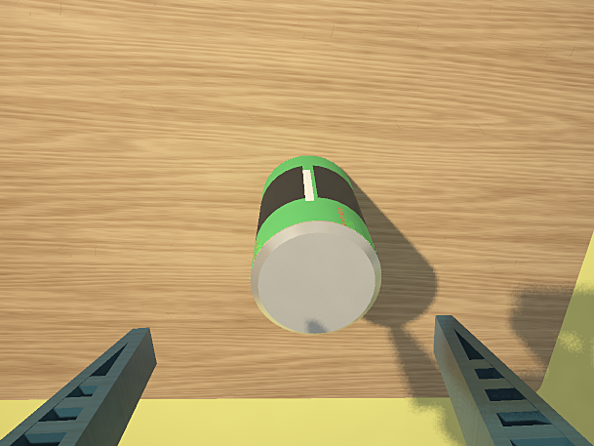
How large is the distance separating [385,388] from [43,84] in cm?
35.8

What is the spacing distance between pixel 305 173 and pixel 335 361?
19.4 cm

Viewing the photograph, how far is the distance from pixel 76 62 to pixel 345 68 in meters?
0.170

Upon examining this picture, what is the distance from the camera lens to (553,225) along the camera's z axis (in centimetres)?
35.1

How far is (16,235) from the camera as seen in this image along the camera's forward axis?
348 mm

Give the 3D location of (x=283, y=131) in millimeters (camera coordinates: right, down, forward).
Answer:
(-9, -63, 318)

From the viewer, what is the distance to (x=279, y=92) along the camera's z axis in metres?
0.307

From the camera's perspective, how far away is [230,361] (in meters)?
0.399

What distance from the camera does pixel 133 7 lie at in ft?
0.940

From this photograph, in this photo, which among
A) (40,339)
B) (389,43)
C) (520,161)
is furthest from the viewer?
(40,339)

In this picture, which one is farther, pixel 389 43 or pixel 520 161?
pixel 520 161

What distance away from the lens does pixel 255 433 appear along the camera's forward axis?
0.436 metres

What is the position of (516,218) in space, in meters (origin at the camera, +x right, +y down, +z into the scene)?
(0.173, -0.004, 0.347)

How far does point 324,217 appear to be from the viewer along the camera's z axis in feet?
0.729

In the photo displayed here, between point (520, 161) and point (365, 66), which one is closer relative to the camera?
point (365, 66)

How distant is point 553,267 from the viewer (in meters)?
0.367

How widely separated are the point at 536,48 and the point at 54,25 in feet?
1.011
